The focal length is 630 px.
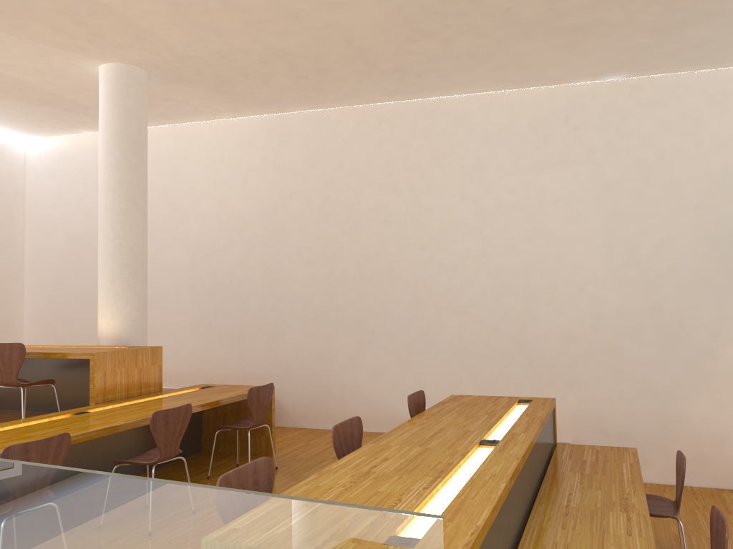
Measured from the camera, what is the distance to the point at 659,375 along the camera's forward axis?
5.62 m

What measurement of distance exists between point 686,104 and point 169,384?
20.2ft

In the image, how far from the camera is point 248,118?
7.25m

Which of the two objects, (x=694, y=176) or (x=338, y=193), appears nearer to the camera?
(x=694, y=176)

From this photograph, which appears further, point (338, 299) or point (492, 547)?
point (338, 299)

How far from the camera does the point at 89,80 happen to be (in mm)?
6213

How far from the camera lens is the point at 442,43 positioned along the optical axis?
5.25m

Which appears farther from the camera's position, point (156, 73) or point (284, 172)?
point (284, 172)

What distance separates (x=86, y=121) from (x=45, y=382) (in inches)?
154

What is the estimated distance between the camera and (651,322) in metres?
5.66

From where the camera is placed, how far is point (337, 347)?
22.1 feet

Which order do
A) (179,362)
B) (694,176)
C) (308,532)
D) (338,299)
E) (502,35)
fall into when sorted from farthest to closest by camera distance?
(179,362) → (338,299) → (694,176) → (502,35) → (308,532)

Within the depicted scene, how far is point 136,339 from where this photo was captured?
571 centimetres

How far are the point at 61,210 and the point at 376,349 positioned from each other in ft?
15.2

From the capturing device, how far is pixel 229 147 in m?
7.33

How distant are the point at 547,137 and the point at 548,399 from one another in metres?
2.73

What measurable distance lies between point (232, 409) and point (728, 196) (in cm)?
472

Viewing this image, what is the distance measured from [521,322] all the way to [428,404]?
4.07 feet

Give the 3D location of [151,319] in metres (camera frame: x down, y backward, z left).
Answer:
(0.55, -7.61, 2.58)

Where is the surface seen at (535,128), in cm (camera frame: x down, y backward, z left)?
(-141, -609, -163)

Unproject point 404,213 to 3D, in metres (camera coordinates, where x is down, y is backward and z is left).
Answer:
(-0.63, -6.53, -0.39)

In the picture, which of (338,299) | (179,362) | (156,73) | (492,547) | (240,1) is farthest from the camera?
(179,362)

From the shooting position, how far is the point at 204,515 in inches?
71.0
